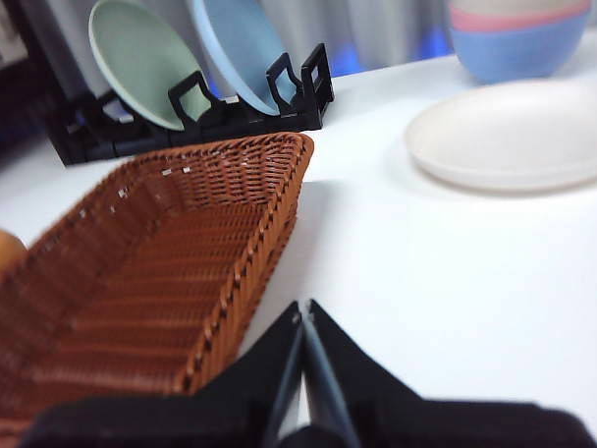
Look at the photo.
<question>How far off is the basket at <150, 277> from whoever took this picture (centimeters)? Round it.</question>
<answer>37 centimeters</answer>
<question>What's the range from the camera to pixel <384, 372> (centimeters)? Round it.</question>
<answer>9 centimeters</answer>
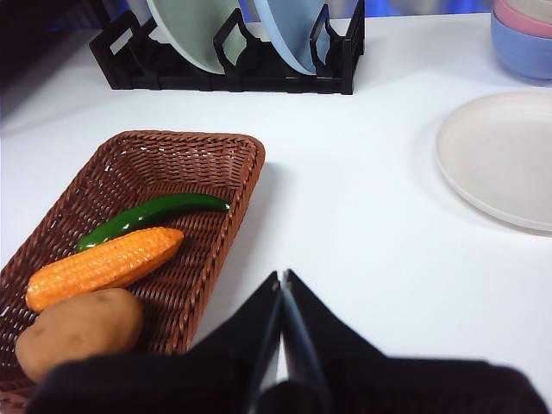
<question>How far off is the cucumber at <153, 216> from whoever took this picture (centimeters)? Round it.</question>
<answer>40 centimeters</answer>
<question>What's the range from the camera to the basket at <222, 155> (centimeters)? Round it.</question>
<answer>43 centimeters</answer>
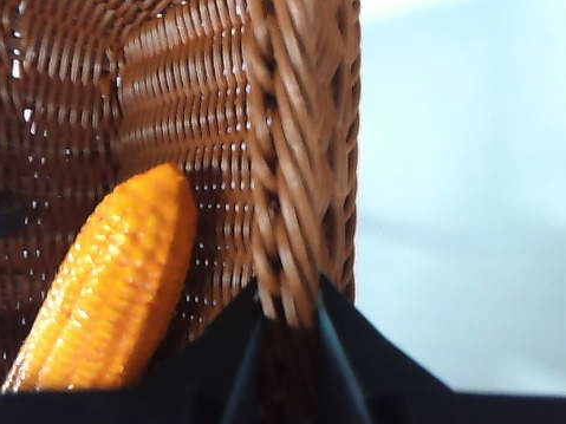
<question>How far off is the corn at <116, 282> from whoever took this picture (centimeters)? Round it.</question>
<answer>19 centimeters</answer>
<question>What's the range from the camera to pixel <151, 298> (centimeters)? Round it.</question>
<answer>19 centimeters</answer>
